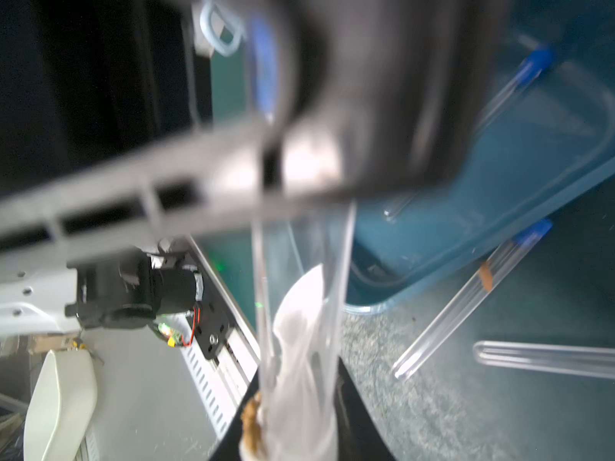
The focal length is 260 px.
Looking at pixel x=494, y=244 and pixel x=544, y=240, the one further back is pixel x=544, y=240.
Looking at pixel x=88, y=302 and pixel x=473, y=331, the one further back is pixel x=88, y=302.
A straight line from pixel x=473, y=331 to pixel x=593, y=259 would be 8.6 cm long.
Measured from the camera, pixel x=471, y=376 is 20.2 cm away.
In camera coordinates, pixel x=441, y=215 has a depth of 22.8 cm.
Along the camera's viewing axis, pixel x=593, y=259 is 17.7 cm out.
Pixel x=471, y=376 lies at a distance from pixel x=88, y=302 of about 34.3 cm.
